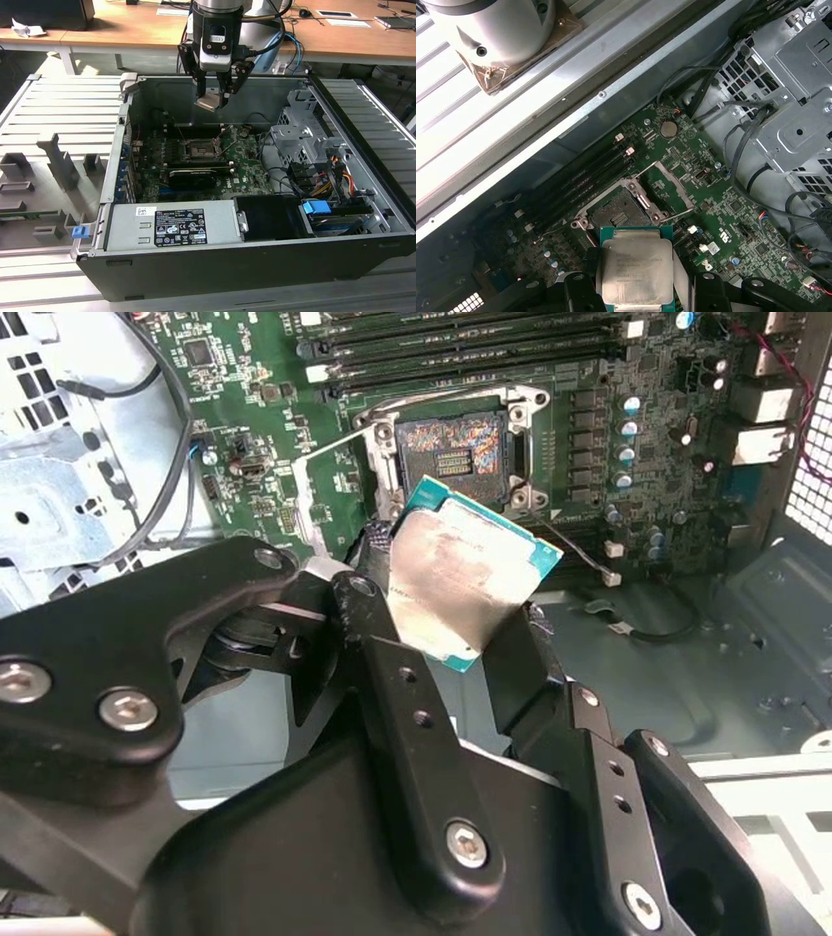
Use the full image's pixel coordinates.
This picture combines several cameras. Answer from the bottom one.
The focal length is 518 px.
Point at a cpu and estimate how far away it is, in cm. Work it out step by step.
Position in the image: (462, 580)
Opposite edges: (390, 544), (510, 611)
Size in pixels = √((510 − 390)² + (611 − 544)²) = 137 px
Physical size ≈ 3.9 cm
Distance = focal length × physical size ÷ size in pixels = 518 × 3.9 ÷ 137 = 14.7 cm
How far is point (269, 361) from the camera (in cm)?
25.7
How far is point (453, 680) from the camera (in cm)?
27.9
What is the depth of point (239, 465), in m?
0.278
